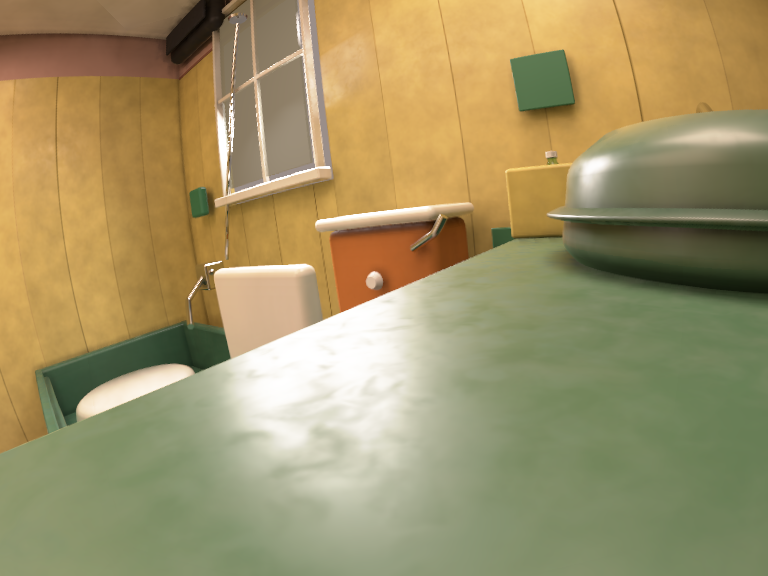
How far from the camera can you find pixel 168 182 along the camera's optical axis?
222.8cm

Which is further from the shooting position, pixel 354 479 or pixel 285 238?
pixel 285 238

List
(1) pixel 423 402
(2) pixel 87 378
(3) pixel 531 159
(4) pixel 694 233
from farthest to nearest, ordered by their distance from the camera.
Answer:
(2) pixel 87 378 > (3) pixel 531 159 > (4) pixel 694 233 > (1) pixel 423 402

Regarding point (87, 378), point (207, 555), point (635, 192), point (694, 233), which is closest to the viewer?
point (207, 555)

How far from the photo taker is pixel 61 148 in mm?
1586

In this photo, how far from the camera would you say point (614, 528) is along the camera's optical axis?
0.08 meters

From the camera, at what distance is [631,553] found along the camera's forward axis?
0.07m

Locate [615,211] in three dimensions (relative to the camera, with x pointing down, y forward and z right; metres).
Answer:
(-0.081, 0.346, 0.244)

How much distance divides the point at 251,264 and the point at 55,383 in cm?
140.7

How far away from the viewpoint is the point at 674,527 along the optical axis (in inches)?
2.86

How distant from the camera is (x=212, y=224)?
2.22 metres

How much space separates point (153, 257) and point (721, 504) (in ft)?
8.74

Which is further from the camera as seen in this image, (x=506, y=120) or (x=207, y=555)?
(x=506, y=120)

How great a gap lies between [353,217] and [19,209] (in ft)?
6.57

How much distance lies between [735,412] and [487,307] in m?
0.24

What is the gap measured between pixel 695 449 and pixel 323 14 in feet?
6.09

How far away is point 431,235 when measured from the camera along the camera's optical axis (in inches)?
36.87

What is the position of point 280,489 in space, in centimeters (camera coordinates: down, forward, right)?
(7.6, 12.5, -3.9)

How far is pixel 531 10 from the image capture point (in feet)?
3.07

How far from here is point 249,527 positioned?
105mm

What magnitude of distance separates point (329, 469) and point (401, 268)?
95.6 cm

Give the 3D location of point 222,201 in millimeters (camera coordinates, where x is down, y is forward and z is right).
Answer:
(-477, 1935, -890)

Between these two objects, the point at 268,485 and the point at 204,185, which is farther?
the point at 204,185
